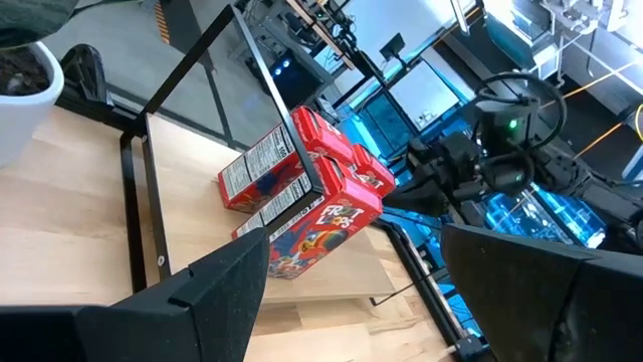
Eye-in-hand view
Order the spot at (x=185, y=262) and the spot at (x=619, y=123) by distance to the camera: which is closest?
Answer:
The closer one is the spot at (x=185, y=262).
Of the two, the spot at (x=415, y=319) and the spot at (x=294, y=188), which one is farther back?
Answer:
I'd go with the spot at (x=415, y=319).
I wonder if the spot at (x=69, y=221) is further away from the camera than the spot at (x=573, y=264).
Answer:
yes
What is the depth value of the spot at (x=386, y=182)?
Answer:
36.4 centimetres.
If I drew a straight line from the spot at (x=386, y=182) to the spot at (x=185, y=262), how long would it be?
Answer:
It's about 22.1 centimetres.
